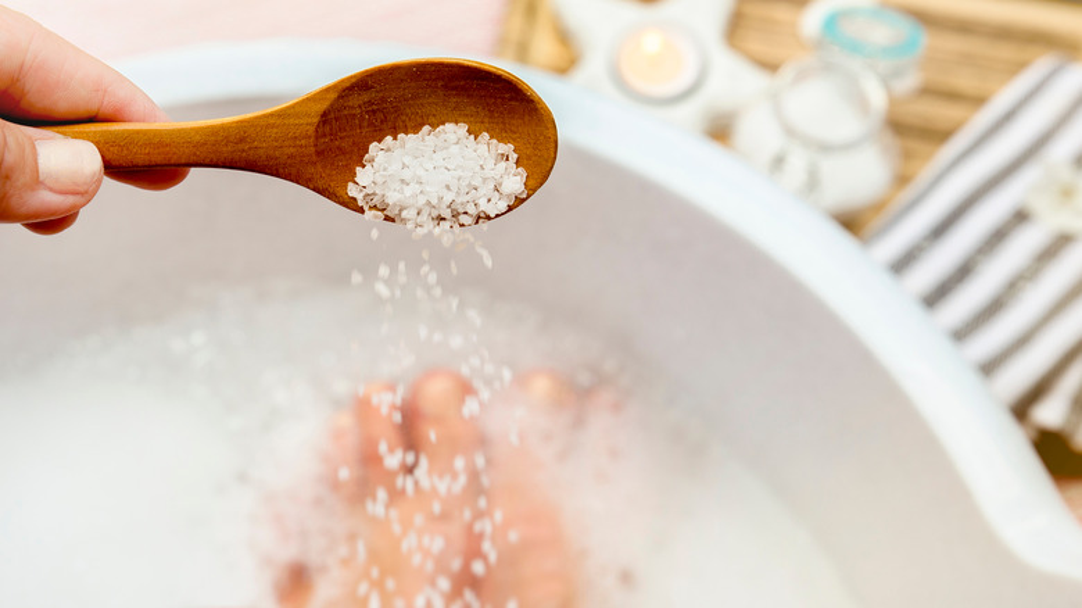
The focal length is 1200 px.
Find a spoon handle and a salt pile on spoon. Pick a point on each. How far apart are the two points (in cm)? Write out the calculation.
Spoon handle: pixel (181, 143), depth ≈ 33.3 cm
Salt pile on spoon: pixel (439, 179), depth ≈ 34.8 cm
Offset in the image plane ≈ 7.1 cm
Depth offset = 34.8 - 33.3 = 1.5 cm
Total distance = √(offset in the image plane² + depth offset²) = √(7.1² + 1.5²) = 7.3 cm
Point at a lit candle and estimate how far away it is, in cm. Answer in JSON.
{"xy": [659, 63], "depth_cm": 49.3}
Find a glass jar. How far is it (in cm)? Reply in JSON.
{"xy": [823, 133], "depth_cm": 47.2}
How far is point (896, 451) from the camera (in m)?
0.416
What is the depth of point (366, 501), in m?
0.508
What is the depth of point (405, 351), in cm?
53.5
